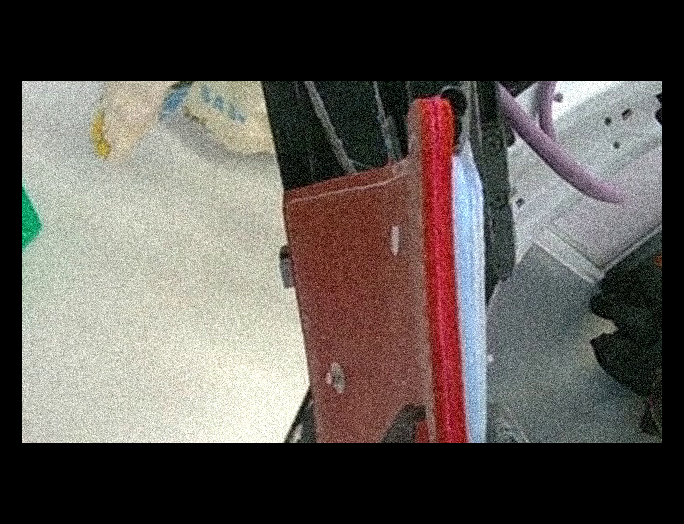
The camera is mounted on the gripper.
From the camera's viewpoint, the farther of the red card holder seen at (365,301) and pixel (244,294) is pixel (244,294).
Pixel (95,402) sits 56.9 centimeters from the camera.
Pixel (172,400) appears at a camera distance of 59.8 centimeters.
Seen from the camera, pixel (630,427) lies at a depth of 84.6 centimeters.
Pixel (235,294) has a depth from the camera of 68.1 centimeters.
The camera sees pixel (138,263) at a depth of 65.1 centimeters.
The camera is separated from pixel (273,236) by 73.9 centimeters.
